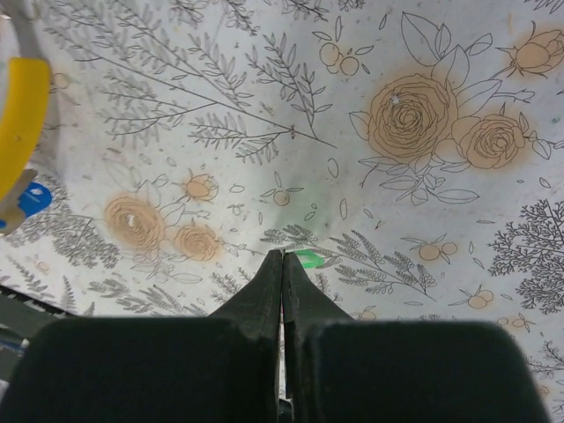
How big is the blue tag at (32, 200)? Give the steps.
Real span ≈ 1.7 cm
Edge pixels: (23, 210), (45, 188)
Apparent span = sqrt((45 - 23)^2 + (210 - 188)^2) = 31 px
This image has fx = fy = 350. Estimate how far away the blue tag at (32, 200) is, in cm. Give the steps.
Depth = focal length * real span / apparent span = 350 * 1.7 / 31 = 19.2 cm
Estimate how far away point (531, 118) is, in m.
0.154
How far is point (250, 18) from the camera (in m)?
0.151
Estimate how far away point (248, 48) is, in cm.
15.7
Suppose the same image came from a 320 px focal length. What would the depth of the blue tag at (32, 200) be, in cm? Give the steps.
Depth = focal length * real span / apparent span = 320 * 1.7 / 31 = 17.5 cm
